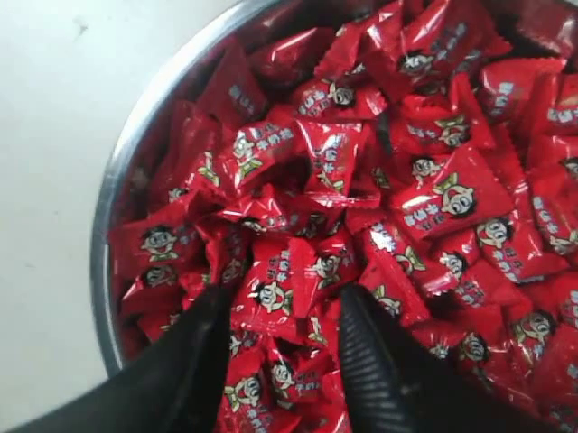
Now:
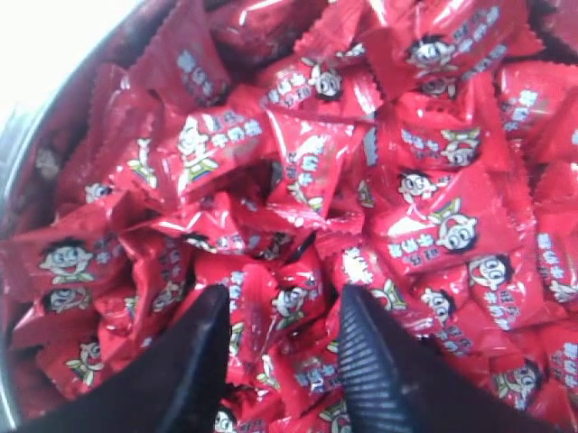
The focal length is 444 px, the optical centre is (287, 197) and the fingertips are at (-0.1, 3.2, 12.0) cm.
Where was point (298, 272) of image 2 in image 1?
[333, 244]
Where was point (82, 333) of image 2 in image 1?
[170, 306]
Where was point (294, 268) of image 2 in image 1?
[330, 242]
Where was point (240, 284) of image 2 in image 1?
[288, 259]
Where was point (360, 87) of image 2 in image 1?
[369, 95]
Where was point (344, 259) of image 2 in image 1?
[371, 233]
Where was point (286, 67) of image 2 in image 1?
[310, 87]
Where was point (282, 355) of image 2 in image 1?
[326, 315]
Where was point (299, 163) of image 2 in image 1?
[323, 156]
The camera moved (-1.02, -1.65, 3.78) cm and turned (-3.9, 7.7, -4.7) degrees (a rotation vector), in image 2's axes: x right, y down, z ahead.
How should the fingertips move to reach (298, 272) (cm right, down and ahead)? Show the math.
In image 1: (333, 244)
Lens distortion: small
Corrected for the turn = (333, 244) rotated by (3.9, -7.7, 4.7) degrees = (270, 215)
Disparity in y = 215 − 272 = -57 px
Pixels from centre = 215 − 197 = 18 px
Depth = (focal length × move down − pixels from centre × move ahead) / disparity = (444 × (-1.65) − 18 × 3.78) / (-57) = (-732.6 − 68.04) / (-57) = -800.64 / (-57) = 14.0 cm
Right of the camera = (x − centre x) × depth / focal length = (298 − 287) × 14.0 / 444 = 0.3 cm
Down from the camera = (y − centre y) × depth / focal length = (272 − 197) × 14.0 / 444 = 2.4 cm
From the fingertips = (right, down, depth) − fingertips = (0.3, 2.4, 14.0) − (-0.1, 3.2, 12.0) = (0.4, -0.8, 2.0) cm
Between the fingers? no
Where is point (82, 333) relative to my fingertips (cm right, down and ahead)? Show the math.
In image 1: (170, 306)
Lens distortion: small
Corrected for the turn = (170, 306) rotated by (3.9, -7.7, 4.7) degrees = (98, 266)
Disparity in y = 266 − 333 = -67 px
Pixels from centre = 266 − 197 = 69 px
Depth = (focal length × move down − pixels from centre × move ahead) / disparity = (444 × (-1.65) − 69 × 3.78) / (-67) = (-732.6 − 260.82) / (-67) = -993.42 / (-67) = 14.8 cm
Right of the camera = (x − centre x) × depth / focal length = (82 − 287) × 14.8 / 444 = -6.8 cm
Down from the camera = (y − centre y) × depth / focal length = (333 − 197) × 14.8 / 444 = 4.5 cm
From the fingertips = (right, down, depth) − fingertips = (-6.8, 4.5, 14.8) − (-0.1, 3.2, 12.0) = (-6.7, 1.3, 2.8) cm
Between the fingers? no
